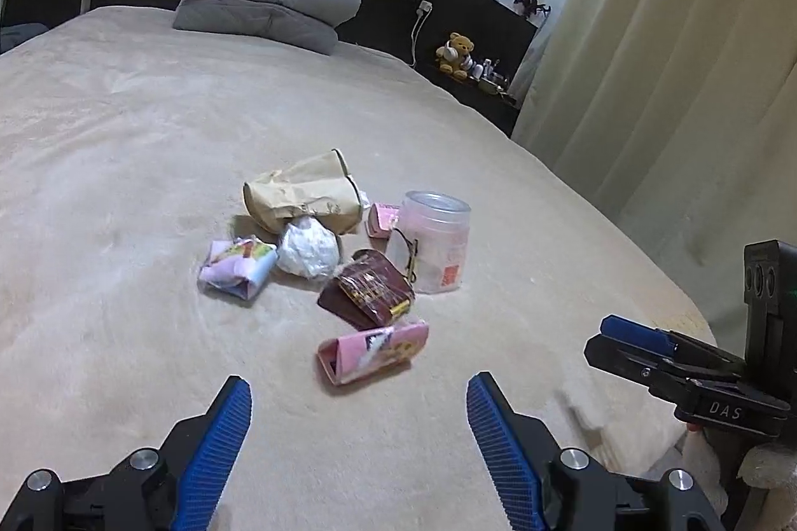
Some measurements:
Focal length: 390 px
- object width the trash at pixel 308,252: 45 mm
- the pink packet at pixel 346,358 long side: 68 mm
- the pink packet at pixel 346,358 or the teddy bear nearer camera: The pink packet
